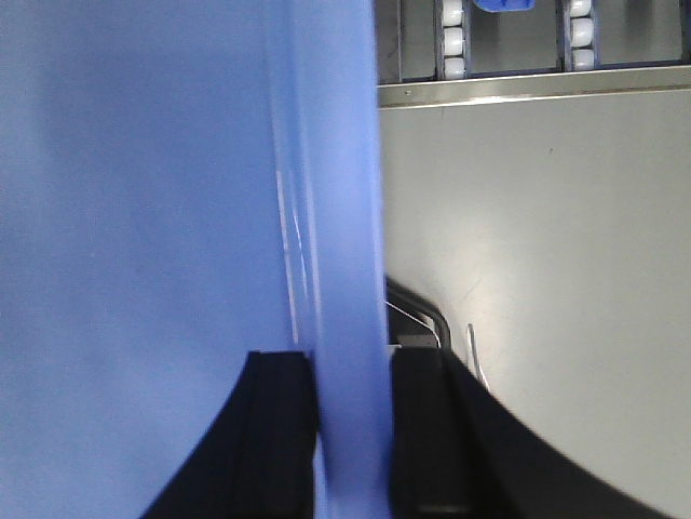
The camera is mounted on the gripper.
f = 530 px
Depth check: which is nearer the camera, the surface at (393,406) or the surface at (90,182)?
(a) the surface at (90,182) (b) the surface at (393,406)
b

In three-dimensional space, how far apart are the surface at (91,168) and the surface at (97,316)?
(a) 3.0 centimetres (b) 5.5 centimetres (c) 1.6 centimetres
b

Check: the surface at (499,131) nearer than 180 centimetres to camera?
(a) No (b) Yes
b

